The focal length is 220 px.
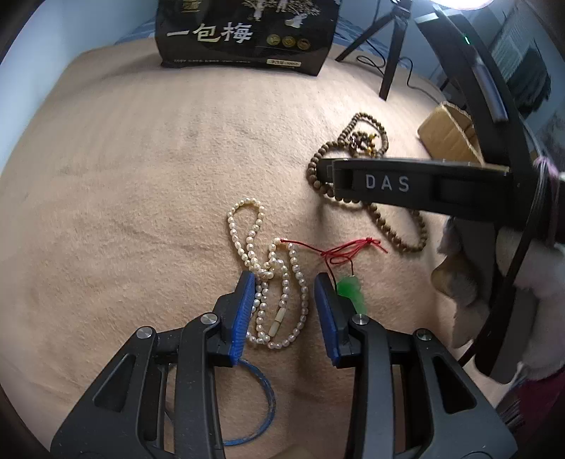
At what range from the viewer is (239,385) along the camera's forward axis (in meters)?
0.10

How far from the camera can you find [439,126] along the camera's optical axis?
0.651ft

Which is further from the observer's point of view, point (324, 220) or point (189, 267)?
point (324, 220)

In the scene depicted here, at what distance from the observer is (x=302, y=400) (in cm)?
9.9

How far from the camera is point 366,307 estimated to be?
0.13m

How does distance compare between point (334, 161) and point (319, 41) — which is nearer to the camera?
point (334, 161)

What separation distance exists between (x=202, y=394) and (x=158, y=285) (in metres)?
0.08

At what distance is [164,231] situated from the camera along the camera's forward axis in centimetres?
12.4

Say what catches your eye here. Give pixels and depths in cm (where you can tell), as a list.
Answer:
- blue bangle (261,405)
- red cord (338,257)
- tan blanket (124,193): 12.6 cm
- white pearl necklace (268,282)

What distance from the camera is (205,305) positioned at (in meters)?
0.11

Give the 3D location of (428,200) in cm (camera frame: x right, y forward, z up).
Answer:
(5.5, 6.9, 0.9)

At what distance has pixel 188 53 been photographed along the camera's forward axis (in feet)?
0.66

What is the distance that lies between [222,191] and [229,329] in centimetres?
9.7

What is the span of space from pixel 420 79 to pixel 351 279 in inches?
26.13

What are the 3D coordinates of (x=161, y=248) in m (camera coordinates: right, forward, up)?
(-0.075, 0.119, -0.015)

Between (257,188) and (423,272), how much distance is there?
150 mm

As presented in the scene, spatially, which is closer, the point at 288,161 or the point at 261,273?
the point at 261,273

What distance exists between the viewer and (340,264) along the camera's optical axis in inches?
5.50
